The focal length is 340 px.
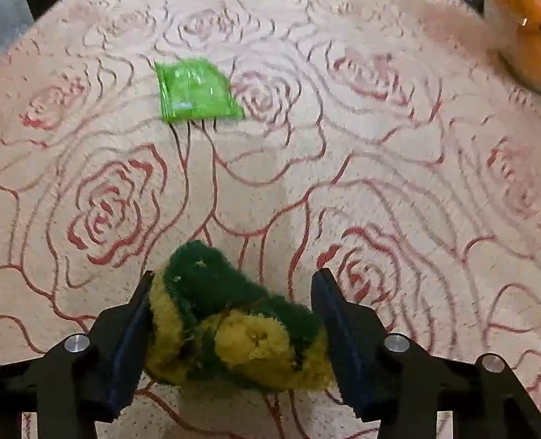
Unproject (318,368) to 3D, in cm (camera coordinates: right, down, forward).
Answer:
(1.5, 4.5, 9.5)

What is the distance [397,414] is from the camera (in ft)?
0.185

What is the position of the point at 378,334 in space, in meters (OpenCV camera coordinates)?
(0.028, 0.030, 0.083)

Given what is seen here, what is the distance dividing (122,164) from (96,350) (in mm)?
141

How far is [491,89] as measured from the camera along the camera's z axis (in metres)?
0.250

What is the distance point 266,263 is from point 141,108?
0.470ft

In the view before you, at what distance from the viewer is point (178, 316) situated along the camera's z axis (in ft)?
0.309

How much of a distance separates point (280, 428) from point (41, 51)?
403 mm

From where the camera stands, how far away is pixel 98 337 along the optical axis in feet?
0.251

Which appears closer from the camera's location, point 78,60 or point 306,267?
point 306,267

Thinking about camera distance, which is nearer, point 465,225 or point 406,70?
point 465,225

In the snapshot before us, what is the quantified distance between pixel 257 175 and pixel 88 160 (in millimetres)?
106

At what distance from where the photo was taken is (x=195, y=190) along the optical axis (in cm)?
17.7

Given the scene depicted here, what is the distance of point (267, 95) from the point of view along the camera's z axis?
0.226 metres

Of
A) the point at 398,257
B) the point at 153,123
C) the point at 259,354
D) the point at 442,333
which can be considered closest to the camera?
the point at 259,354

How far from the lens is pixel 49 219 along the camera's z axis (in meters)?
0.163

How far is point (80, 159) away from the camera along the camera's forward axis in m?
0.189
